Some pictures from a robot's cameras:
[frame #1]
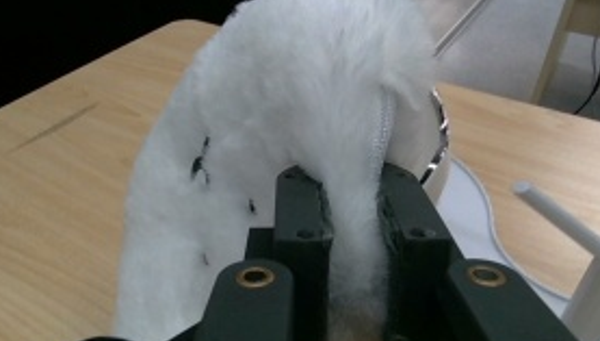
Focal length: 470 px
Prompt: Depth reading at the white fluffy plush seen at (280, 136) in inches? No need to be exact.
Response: approx. 4 inches

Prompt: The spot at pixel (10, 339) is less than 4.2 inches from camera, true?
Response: nope

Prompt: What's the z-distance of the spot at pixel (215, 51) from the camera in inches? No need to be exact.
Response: approx. 5 inches

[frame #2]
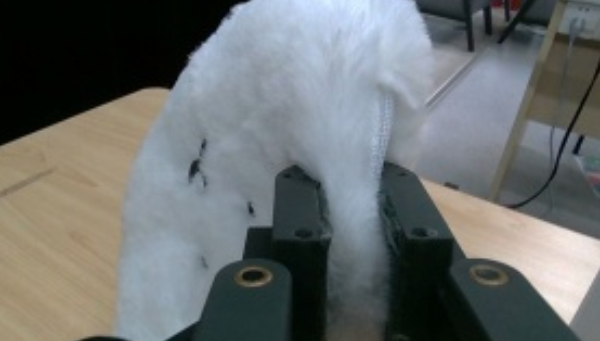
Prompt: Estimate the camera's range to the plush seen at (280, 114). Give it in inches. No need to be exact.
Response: approx. 4 inches

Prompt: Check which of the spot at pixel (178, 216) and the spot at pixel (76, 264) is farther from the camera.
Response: the spot at pixel (76, 264)

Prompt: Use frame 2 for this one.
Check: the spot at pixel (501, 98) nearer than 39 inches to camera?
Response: nope

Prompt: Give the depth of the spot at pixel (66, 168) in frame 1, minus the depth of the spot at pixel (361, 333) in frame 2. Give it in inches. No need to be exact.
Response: 11 inches

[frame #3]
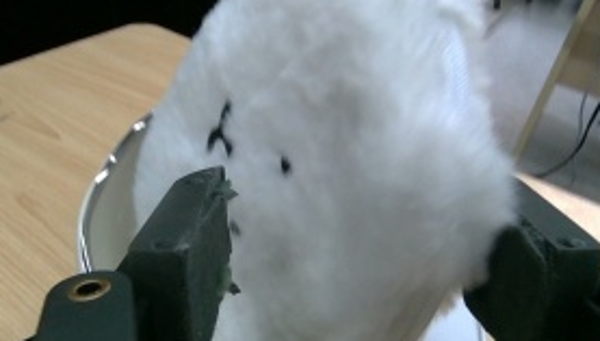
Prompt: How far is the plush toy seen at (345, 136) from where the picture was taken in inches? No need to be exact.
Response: approx. 3 inches

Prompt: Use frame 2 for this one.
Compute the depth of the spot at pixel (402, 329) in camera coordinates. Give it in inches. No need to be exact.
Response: approx. 3 inches

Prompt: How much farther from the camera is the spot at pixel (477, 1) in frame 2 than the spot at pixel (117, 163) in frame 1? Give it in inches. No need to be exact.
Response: 106 inches

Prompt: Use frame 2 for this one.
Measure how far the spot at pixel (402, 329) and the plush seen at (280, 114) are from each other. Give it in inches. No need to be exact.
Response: approx. 2 inches

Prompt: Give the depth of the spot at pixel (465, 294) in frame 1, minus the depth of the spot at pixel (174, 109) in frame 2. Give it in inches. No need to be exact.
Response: -3 inches

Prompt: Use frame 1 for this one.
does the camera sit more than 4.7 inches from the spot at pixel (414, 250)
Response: nope

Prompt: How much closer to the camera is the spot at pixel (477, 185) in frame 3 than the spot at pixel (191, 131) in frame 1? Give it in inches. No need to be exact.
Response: 3 inches

